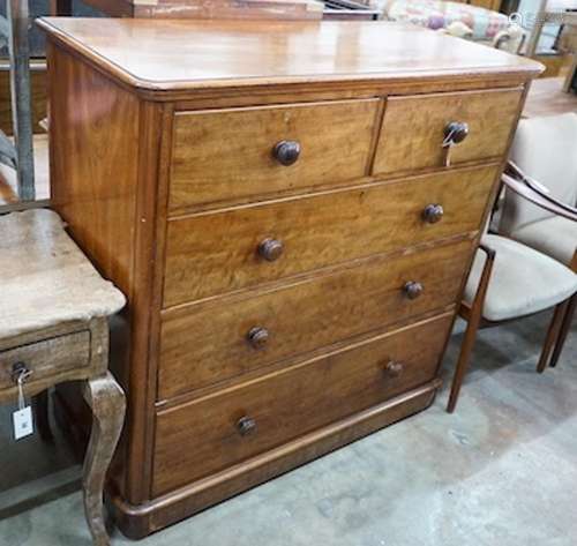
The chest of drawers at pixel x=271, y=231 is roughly 3ft across.
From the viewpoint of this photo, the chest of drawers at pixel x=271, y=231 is 8ft away.
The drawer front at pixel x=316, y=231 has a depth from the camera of 9ft.
